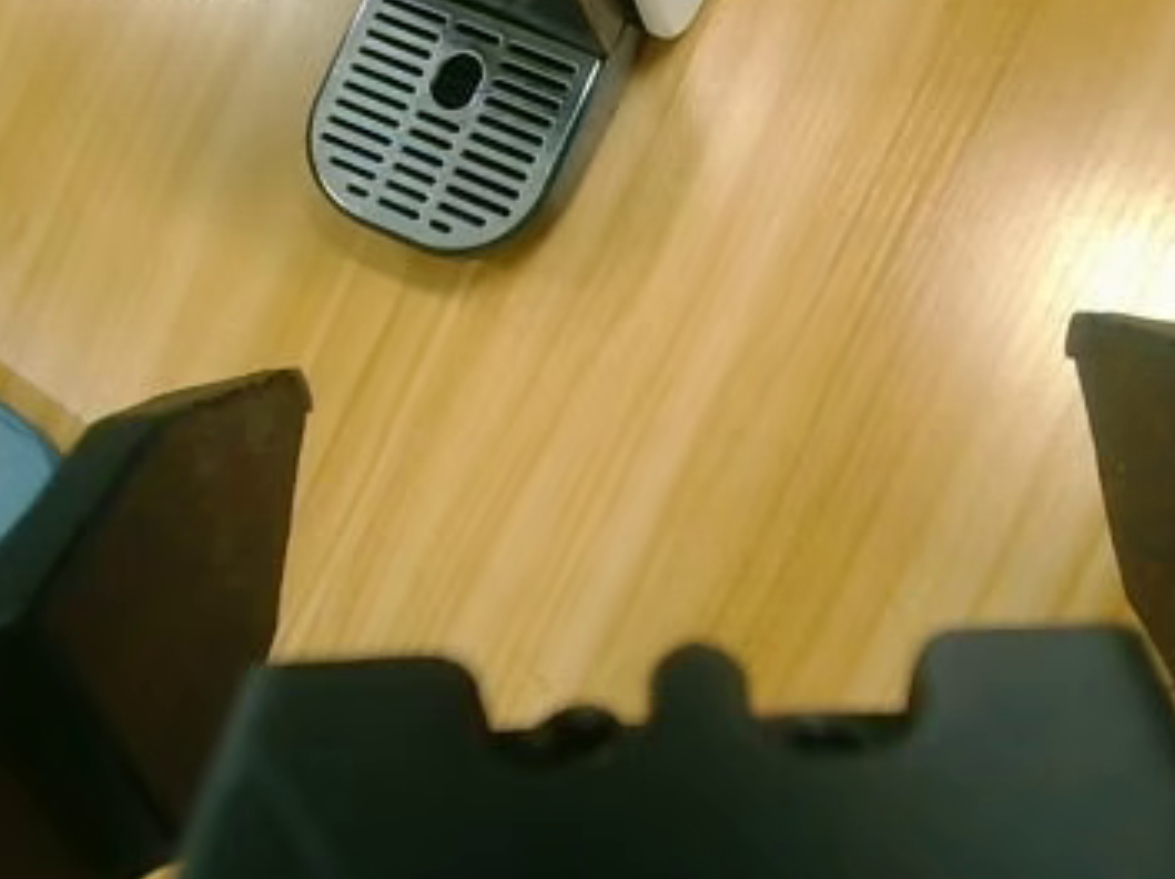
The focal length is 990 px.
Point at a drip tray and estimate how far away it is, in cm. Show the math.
Location: (447, 118)
Edges: (405, 236), (493, 17)
Apparent size = sqrt((493 - 405)^2 + (236 - 17)^2) = 236 px
Real size: about 7.4 cm
Depth = focal length * real size / apparent size = 990 * 7.4 / 236 = 31.0 cm
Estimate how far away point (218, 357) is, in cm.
33.9
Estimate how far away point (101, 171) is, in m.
0.35
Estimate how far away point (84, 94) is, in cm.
35.9
